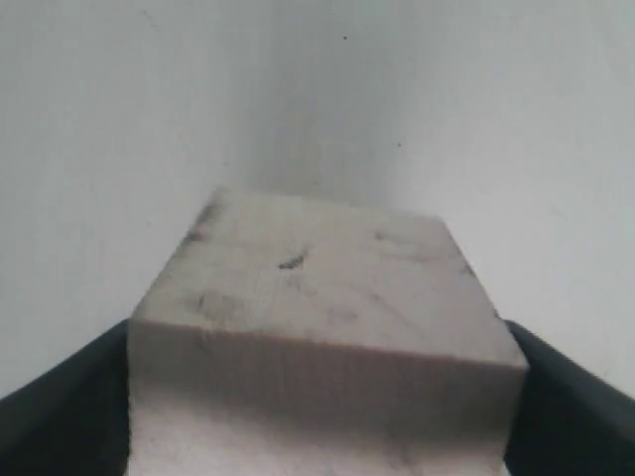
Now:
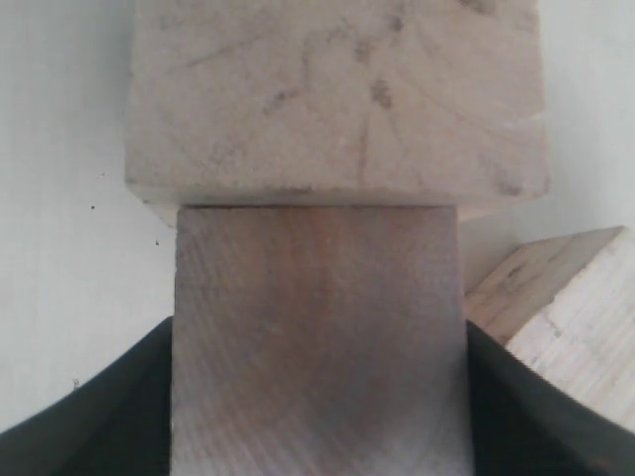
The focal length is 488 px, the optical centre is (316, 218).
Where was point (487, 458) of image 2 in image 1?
on the gripper
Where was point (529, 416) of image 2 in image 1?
on the gripper
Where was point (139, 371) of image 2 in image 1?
on the gripper
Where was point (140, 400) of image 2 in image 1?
on the gripper
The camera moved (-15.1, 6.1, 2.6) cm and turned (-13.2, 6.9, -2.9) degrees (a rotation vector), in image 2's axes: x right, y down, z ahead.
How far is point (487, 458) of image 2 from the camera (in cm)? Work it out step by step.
In image 1: it moves with the camera, so can't triangulate
Depth by eye ≈ 9.1 cm
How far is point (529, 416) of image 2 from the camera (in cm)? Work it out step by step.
In image 1: it moves with the camera, so can't triangulate
Depth by eye ≈ 7.6 cm
